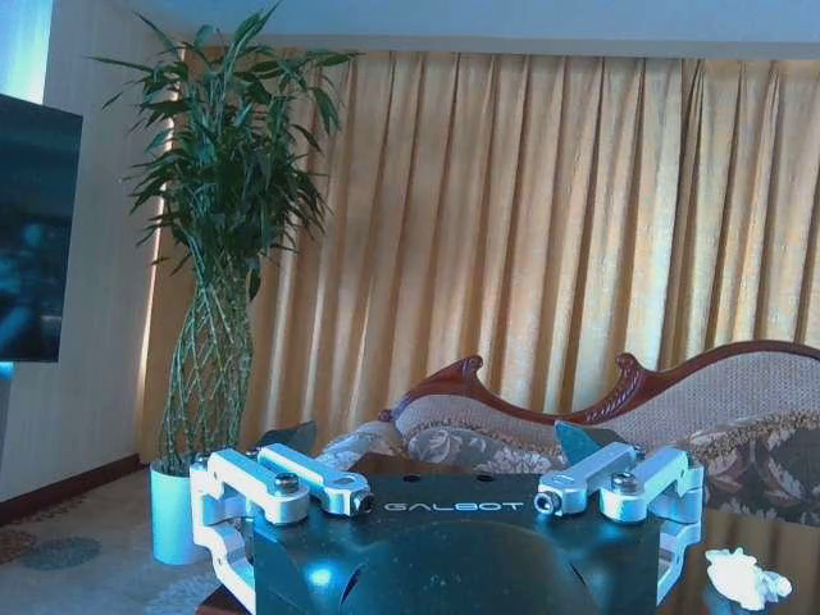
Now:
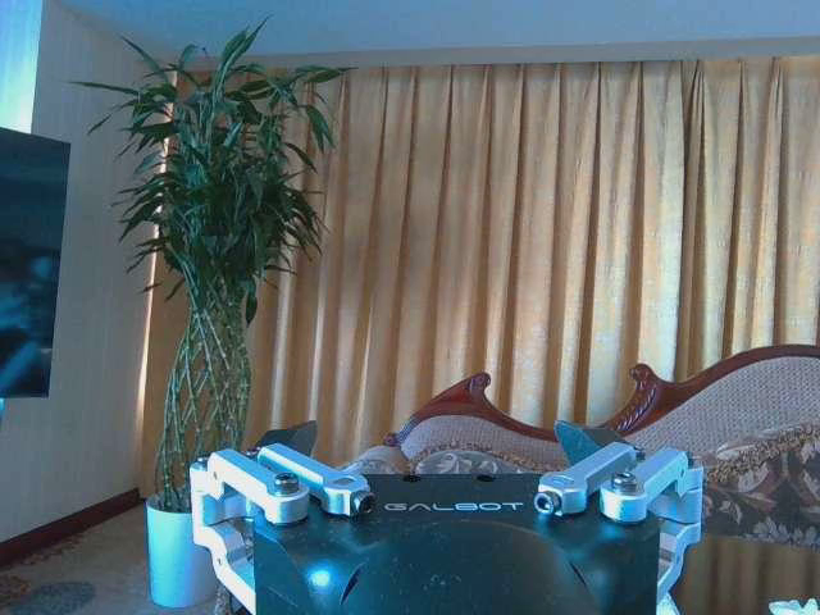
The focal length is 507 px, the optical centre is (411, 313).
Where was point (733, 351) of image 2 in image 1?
[715, 344]
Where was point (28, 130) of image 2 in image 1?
[40, 100]
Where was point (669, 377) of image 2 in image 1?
[653, 366]
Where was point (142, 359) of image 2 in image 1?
[145, 330]
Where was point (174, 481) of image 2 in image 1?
[177, 447]
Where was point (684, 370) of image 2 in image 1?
[668, 361]
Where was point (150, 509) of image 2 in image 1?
[154, 472]
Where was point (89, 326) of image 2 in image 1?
[94, 295]
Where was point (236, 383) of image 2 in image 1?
[238, 356]
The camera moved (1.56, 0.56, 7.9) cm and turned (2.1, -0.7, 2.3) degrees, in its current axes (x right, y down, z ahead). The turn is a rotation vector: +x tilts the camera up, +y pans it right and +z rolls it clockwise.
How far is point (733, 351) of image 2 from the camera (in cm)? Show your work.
In image 1: (715, 344)
Lens distortion: small
With the camera's turn undone = (715, 344) rotated by (-2.1, 0.7, -2.3) degrees = (726, 351)
Parallax in x = 726 − 733 = -7 px, too small to triangulate
Estimated depth ≈ 223.2 cm
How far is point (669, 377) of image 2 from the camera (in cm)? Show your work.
In image 1: (653, 366)
Lens distortion: small
With the camera's turn undone = (653, 366) rotated by (-2.1, 0.7, -2.3) degrees = (664, 375)
Parallax in x = 664 − 669 = -5 px, too small to triangulate
Estimated depth ≈ 217.0 cm
